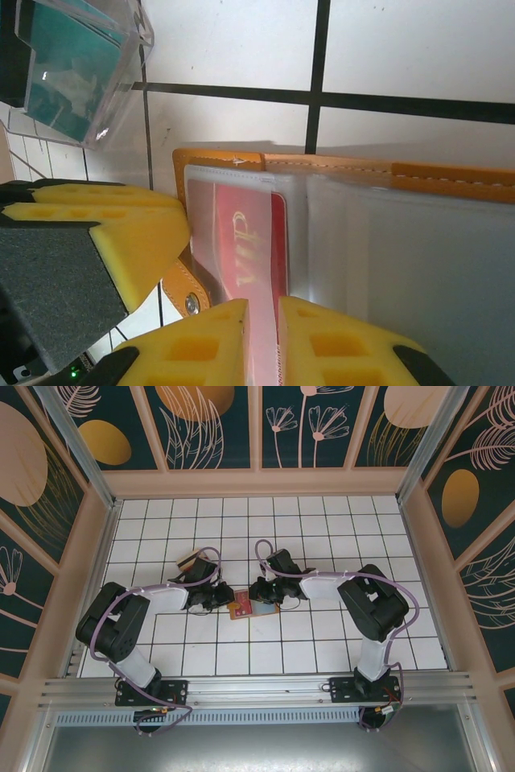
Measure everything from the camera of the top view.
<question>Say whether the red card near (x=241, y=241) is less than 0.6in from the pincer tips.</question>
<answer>No</answer>
